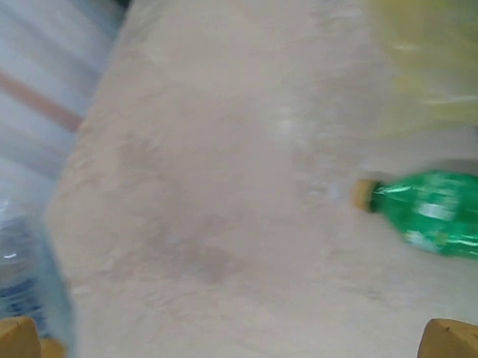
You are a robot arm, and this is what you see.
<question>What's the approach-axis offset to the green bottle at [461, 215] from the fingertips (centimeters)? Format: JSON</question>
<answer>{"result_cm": 18.9}</answer>
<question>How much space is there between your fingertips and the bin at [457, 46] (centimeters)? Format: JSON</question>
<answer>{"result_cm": 14.2}</answer>
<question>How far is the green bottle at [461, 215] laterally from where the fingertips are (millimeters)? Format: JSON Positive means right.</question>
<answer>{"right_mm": 179}</answer>
